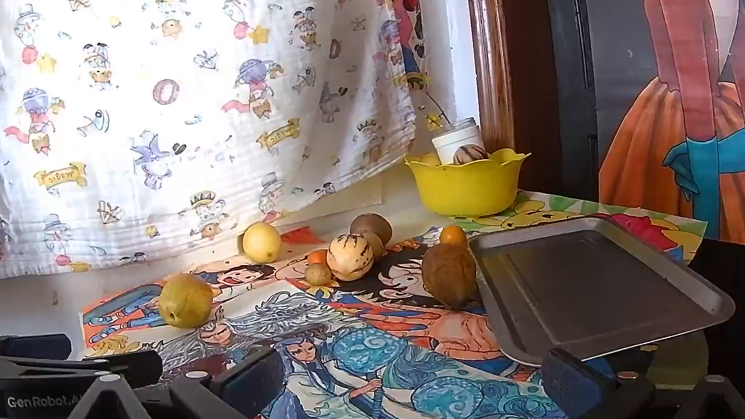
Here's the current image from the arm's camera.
- Toward the patterned white cloth at (192, 63), does the yellow bowl at (477, 189) need to move up or down in the image? Return JSON.
- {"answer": "up"}
- If the robot picked up the yellow fruit at (186, 295) and set it down at the yellow bowl at (477, 189), would the object move farther from the camera or closer to the camera? Return JSON.
- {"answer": "farther"}
- To end up at the patterned white cloth at (192, 63), does the yellow bowl at (477, 189) have to move farther from the camera or closer to it? Return JSON.
- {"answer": "closer"}
- To reach the yellow bowl at (477, 189), which is stationary, would the small brownish-yellow fruit at (448, 264) move closer to the camera or farther from the camera? Return JSON.
- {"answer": "farther"}
- Is the gripper opening of 7 cm wide enough to fit around the small brownish-yellow fruit at (448, 264)? Return JSON.
- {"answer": true}
- If the robot picked up the metal tray at (581, 286), which horizontal direction would it need to carry it to reach the patterned white cloth at (192, 63)? Return JSON.
- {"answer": "left"}
- The yellow bowl at (477, 189) remains still. In the picture, must the metal tray at (581, 286) travel down or up to get to it? Return JSON.
- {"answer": "up"}
